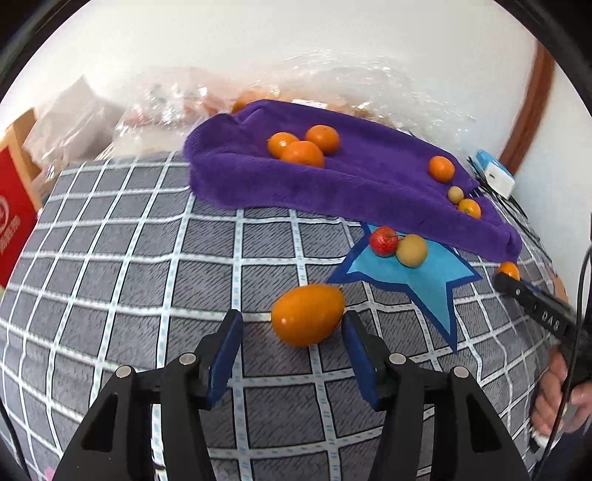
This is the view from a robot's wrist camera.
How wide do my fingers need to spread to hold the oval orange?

The oval orange: about 3.8 cm.

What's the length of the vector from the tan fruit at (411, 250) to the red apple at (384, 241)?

Around 2.3 cm.

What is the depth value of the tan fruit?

The depth is 15.4 cm.

